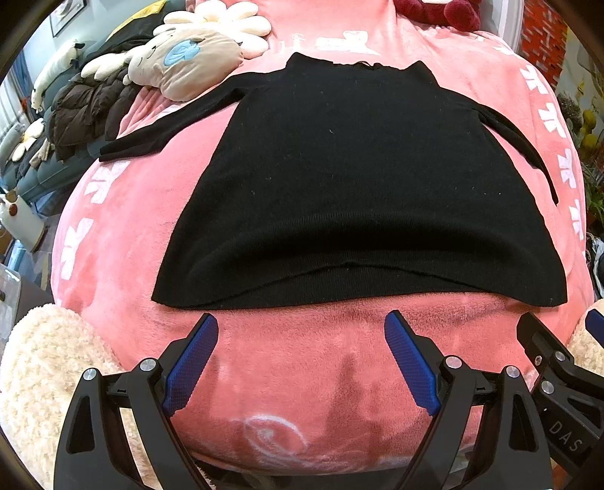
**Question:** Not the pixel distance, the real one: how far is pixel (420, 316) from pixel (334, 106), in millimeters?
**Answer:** Approximately 255 mm.

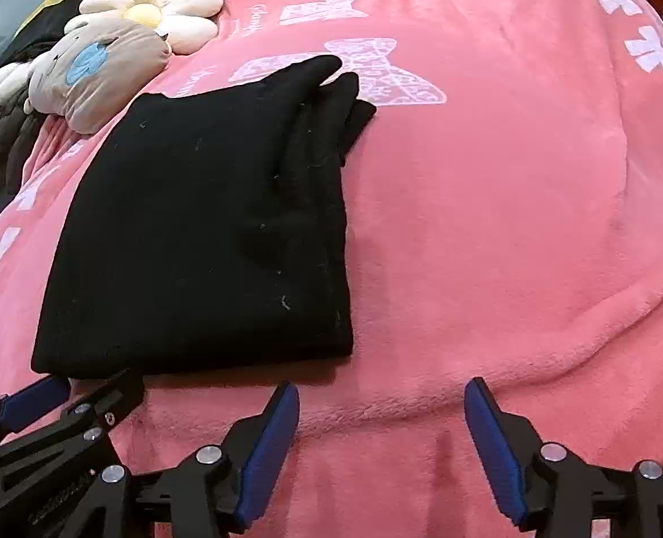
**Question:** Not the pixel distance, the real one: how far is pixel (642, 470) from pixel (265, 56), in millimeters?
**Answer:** Approximately 613 mm.

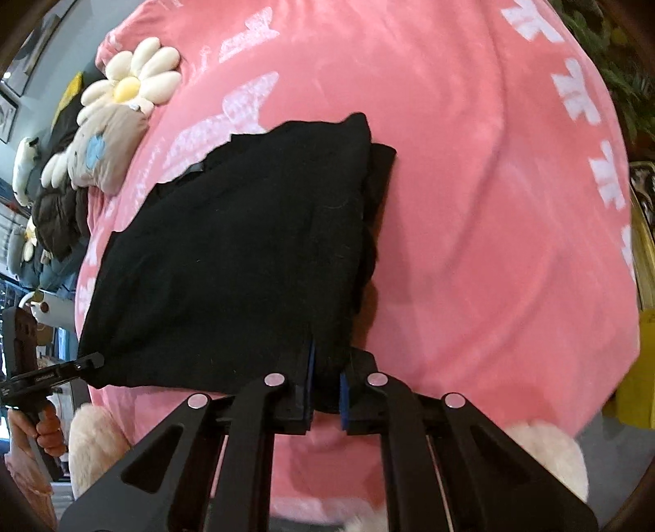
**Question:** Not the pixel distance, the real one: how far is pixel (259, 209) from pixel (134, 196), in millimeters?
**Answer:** Approximately 357 mm.

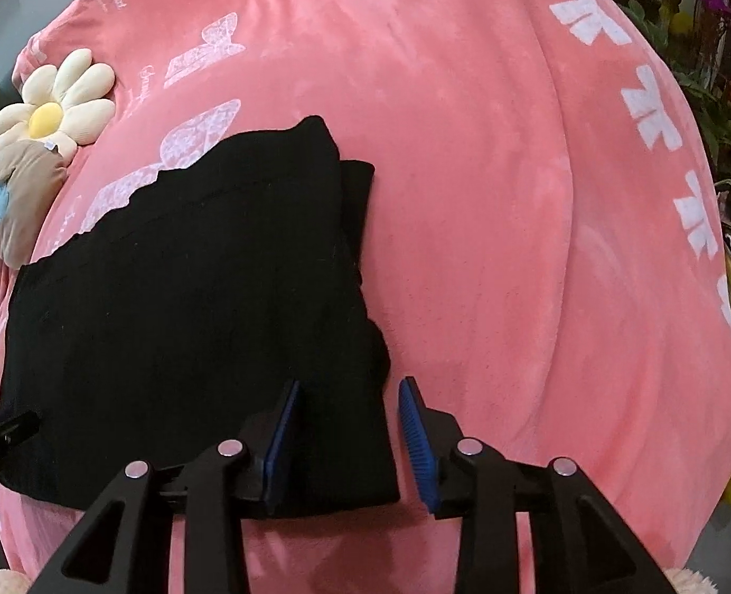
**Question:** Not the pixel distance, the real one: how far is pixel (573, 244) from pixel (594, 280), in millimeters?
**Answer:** Approximately 27 mm.

